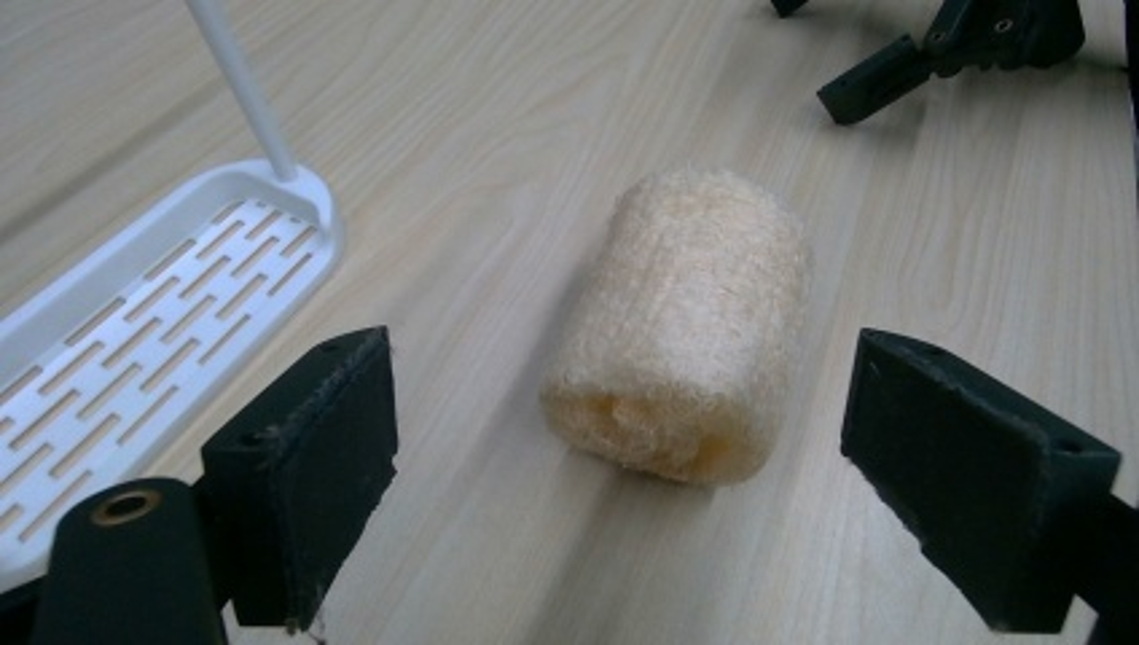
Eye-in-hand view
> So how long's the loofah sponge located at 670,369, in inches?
3.4 inches
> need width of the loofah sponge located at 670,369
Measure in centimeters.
5.6 centimeters
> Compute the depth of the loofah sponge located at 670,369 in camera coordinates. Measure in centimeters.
12.6 centimeters
